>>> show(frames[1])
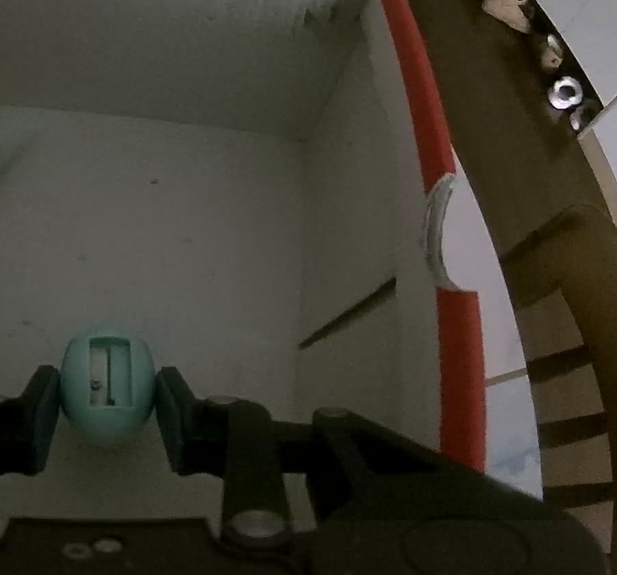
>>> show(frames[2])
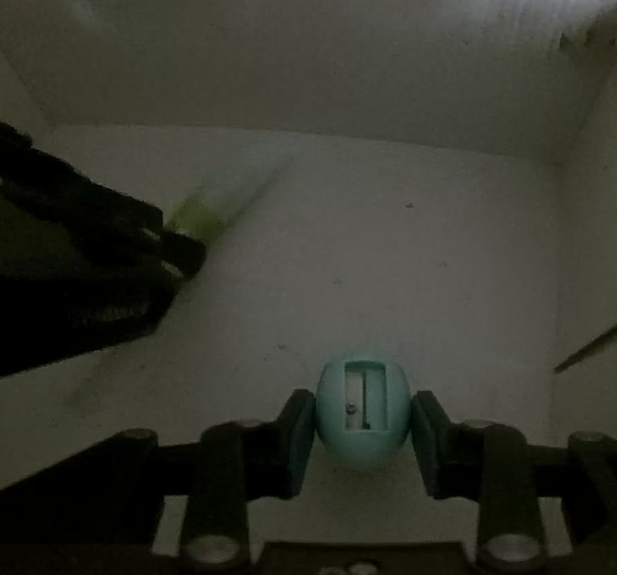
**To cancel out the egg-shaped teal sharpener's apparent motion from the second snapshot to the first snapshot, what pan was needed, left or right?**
left

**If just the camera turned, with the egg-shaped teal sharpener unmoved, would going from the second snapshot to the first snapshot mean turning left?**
no

